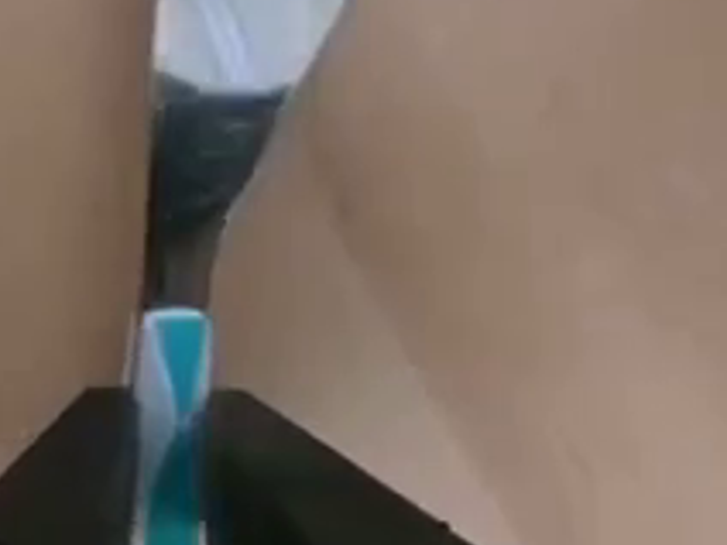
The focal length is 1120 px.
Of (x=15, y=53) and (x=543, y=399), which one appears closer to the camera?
(x=15, y=53)

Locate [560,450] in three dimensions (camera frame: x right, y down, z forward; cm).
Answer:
(1.9, 1.8, 12.2)

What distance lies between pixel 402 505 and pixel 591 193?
0.146 feet

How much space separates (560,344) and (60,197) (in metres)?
0.05

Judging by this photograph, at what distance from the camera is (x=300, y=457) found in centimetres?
9.0

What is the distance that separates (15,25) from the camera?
0.09 meters

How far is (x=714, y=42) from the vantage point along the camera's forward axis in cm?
11.4

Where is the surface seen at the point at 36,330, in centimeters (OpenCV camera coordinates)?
(-3.1, 0.6, 10.2)

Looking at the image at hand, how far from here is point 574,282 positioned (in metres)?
0.12

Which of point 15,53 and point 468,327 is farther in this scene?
point 468,327

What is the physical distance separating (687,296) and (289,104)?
0.04 meters

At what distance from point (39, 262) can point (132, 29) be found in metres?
0.02

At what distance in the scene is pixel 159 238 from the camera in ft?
0.34

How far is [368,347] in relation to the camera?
113mm

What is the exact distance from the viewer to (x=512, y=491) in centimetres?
12.1

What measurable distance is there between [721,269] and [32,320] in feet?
0.22

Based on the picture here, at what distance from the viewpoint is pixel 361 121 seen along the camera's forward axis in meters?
0.11

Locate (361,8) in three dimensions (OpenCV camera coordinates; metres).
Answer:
(-0.001, -0.024, 0.103)

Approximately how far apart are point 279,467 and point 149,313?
23mm

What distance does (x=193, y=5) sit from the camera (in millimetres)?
95
